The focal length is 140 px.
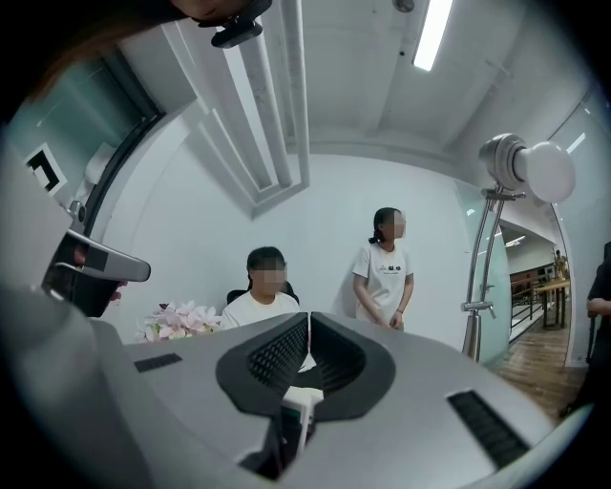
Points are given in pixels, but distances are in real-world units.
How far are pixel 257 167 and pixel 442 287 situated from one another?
6.677 feet

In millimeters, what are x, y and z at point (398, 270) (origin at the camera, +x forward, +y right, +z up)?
(904, 609, -190)

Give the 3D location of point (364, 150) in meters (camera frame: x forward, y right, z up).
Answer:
(1.748, 0.748, 1.299)

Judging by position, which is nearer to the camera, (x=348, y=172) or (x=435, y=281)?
(x=435, y=281)

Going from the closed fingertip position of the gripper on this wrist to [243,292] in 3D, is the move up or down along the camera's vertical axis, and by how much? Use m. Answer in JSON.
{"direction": "down", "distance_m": 0.262}

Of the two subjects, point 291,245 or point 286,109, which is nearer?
point 291,245

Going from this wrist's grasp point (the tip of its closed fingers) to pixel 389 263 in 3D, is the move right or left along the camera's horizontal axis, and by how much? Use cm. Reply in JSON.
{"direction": "right", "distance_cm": 54.5}

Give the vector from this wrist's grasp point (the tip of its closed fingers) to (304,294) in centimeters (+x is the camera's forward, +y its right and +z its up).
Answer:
(96.9, -4.3, -34.1)

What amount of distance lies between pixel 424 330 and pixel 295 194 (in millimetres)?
1711

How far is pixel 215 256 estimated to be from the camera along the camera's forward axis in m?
0.848

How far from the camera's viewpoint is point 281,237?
4.045ft

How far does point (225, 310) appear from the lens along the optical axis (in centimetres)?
60.0

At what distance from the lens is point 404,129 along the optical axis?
1.751 m

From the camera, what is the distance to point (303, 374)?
0.536 m

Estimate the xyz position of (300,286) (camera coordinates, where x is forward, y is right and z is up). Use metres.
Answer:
(1.097, -0.080, -0.332)

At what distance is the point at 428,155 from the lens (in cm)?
173.5

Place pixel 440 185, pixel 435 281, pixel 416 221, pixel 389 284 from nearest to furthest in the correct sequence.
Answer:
pixel 389 284, pixel 435 281, pixel 416 221, pixel 440 185

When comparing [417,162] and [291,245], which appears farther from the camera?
[417,162]

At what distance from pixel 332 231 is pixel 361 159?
1006 millimetres

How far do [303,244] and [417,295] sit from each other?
42.24 inches

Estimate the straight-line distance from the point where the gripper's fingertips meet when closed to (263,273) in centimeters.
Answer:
60.3

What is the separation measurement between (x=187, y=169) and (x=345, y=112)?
218.1cm

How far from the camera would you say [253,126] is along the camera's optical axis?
2.804 feet

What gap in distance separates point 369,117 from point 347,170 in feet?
3.533

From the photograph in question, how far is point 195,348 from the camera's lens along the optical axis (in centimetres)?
4.6

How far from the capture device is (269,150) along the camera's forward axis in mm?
1008

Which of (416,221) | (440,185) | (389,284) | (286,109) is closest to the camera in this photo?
(389,284)
